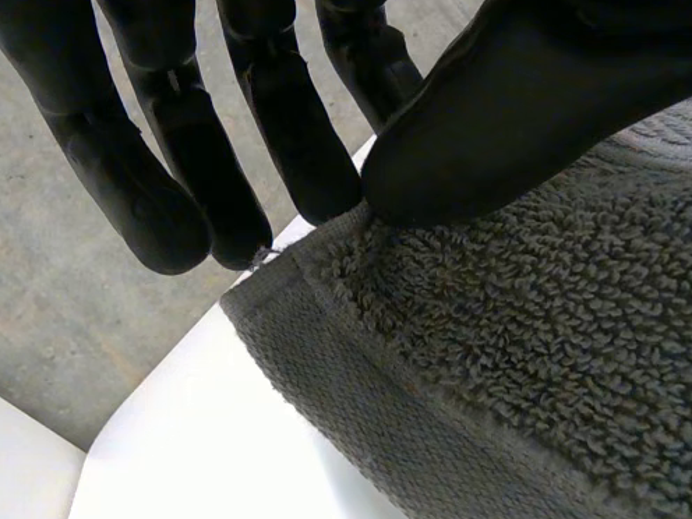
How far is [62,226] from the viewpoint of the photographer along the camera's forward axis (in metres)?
0.48

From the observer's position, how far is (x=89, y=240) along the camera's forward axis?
1.621 feet

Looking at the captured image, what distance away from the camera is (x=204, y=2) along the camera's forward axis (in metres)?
0.48

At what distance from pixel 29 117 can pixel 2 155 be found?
4.1 centimetres

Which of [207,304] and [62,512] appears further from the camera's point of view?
[207,304]

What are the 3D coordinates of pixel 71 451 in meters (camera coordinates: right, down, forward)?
(-0.255, 0.179, 0.493)

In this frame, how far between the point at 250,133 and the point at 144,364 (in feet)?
0.81

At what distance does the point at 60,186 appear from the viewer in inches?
18.84

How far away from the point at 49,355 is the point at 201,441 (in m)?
0.26

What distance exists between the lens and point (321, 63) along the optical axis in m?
0.52

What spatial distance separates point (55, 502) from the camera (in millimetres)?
420

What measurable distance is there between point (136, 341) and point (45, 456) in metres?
0.13

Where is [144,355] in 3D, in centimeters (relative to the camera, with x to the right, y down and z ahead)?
(-19.8, 9.4, 52.7)

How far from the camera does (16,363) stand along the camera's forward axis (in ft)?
1.62

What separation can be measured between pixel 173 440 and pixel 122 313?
188mm

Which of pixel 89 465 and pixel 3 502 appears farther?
pixel 89 465

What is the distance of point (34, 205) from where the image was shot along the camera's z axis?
47.5cm

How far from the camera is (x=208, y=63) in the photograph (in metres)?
0.49

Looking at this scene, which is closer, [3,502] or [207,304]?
[3,502]

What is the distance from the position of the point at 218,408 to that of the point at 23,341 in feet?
0.85

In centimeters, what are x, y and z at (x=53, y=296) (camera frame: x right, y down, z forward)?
(-27.0, 3.4, 49.4)
